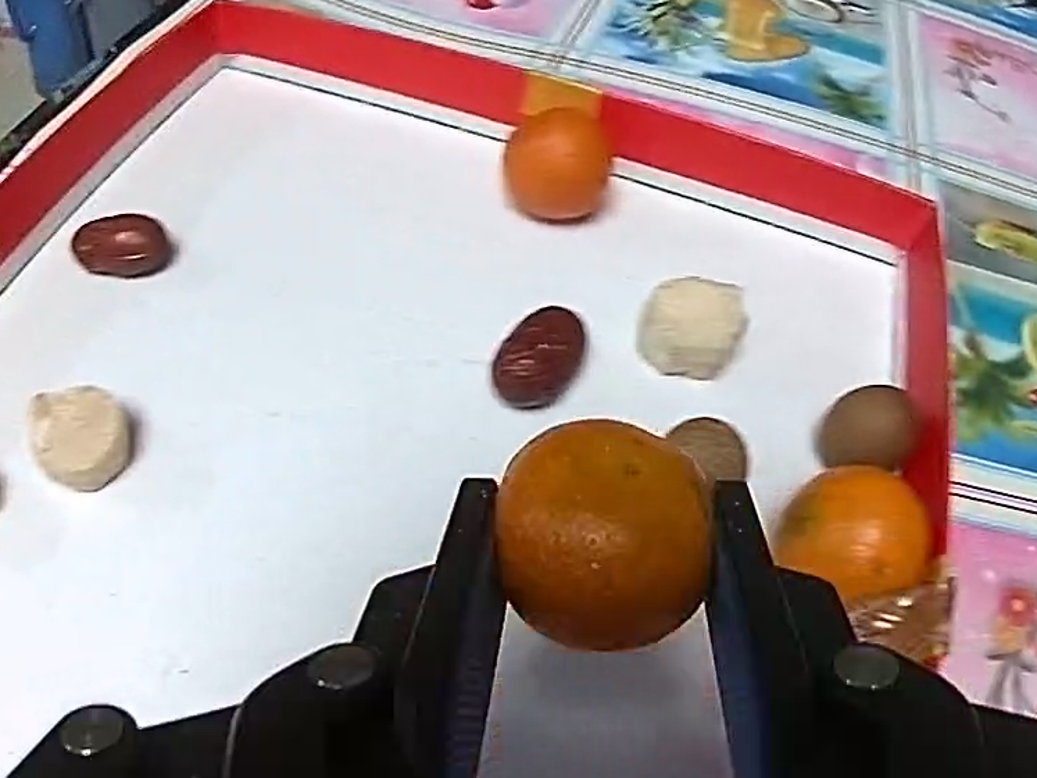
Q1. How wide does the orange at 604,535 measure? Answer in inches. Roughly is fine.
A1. 1 in

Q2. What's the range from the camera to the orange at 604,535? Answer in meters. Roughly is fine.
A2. 0.10 m

